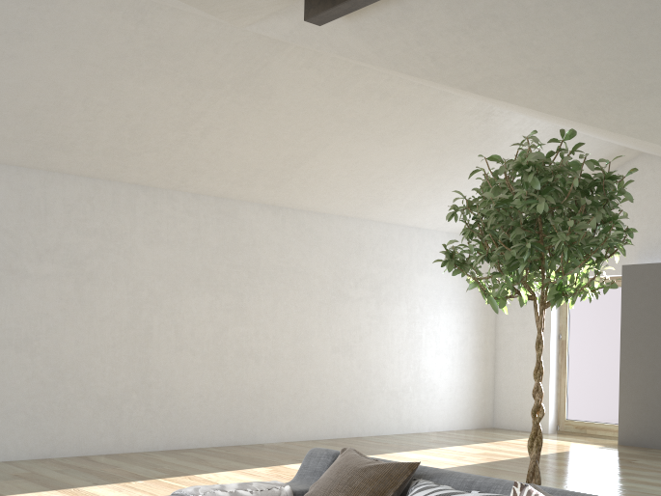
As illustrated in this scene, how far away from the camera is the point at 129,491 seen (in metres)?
6.44

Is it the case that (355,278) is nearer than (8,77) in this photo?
No

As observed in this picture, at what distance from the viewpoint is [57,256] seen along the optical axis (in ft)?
27.7

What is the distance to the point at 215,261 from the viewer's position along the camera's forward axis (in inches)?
376

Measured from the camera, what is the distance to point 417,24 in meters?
6.36

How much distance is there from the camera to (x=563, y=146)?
10288mm

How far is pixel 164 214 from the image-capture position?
921 centimetres

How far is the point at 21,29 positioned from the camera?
6662mm

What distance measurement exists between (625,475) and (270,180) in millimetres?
4800

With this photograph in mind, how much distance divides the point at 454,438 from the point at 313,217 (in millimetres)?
3323

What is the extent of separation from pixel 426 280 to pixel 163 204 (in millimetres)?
3995

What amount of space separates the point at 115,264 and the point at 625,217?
21.4 feet

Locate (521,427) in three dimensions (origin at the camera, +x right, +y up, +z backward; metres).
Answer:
(2.72, -2.55, -11.92)

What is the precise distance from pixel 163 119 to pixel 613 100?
398 cm

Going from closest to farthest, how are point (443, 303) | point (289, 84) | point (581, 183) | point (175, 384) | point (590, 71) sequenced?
point (581, 183) → point (590, 71) → point (289, 84) → point (175, 384) → point (443, 303)

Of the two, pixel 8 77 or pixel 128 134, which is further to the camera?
pixel 128 134

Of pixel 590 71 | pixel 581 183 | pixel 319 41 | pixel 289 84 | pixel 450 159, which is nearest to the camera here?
pixel 581 183

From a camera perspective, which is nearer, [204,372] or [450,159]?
[204,372]

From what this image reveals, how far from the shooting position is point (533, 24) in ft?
19.5

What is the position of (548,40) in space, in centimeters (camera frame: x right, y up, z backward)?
(150, 141, -603)

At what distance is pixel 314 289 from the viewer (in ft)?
34.1

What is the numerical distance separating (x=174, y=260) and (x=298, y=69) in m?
2.61

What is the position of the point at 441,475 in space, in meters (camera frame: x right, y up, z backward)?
(0.42, -0.86, -3.17)
